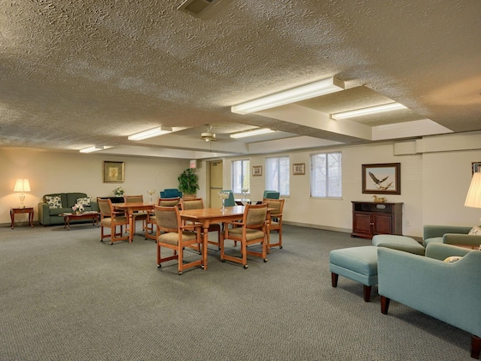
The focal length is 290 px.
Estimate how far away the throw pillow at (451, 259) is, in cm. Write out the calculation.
Opposite edges: (443, 261), (462, 257)
Physical size ≈ 16.0 cm
Size in the image = √((462 - 443)² + (261 - 257)²) = 19 px
Depth = focal length × physical size / size in the image = 290 × 16.0 / 19 = 244.2 cm
